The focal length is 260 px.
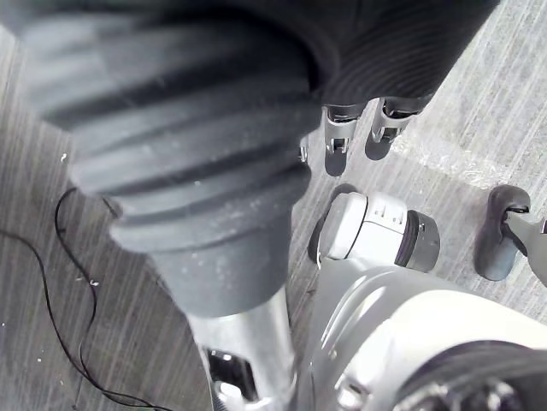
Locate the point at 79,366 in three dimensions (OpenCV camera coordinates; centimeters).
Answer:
(-48.8, 39.2, 67.9)

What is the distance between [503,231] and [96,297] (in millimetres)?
910

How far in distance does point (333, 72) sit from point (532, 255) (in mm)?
545

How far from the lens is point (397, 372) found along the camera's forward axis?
10.8cm

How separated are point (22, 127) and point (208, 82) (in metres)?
0.81

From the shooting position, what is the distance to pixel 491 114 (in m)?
0.50

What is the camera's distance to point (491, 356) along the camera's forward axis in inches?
3.62

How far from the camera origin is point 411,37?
5.9 cm

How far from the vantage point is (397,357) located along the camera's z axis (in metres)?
0.11

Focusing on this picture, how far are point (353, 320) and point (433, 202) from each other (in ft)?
1.63

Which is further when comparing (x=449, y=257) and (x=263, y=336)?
(x=449, y=257)

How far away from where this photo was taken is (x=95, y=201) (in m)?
0.60

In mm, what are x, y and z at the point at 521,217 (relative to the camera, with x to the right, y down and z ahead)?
(479, 2, 487)

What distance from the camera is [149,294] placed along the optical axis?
625 mm

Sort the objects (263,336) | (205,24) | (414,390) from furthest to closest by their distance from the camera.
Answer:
1. (414,390)
2. (263,336)
3. (205,24)

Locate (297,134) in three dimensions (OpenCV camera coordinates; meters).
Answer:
(0.007, -0.018, 0.058)

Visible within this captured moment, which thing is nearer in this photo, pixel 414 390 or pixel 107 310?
pixel 414 390

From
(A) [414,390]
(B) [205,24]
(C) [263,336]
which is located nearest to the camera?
(B) [205,24]

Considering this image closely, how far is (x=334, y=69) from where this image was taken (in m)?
0.07

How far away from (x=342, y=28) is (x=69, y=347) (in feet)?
2.96

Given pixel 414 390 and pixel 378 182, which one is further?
pixel 378 182

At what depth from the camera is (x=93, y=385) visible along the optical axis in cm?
68.4

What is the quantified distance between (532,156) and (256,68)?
2.300 ft
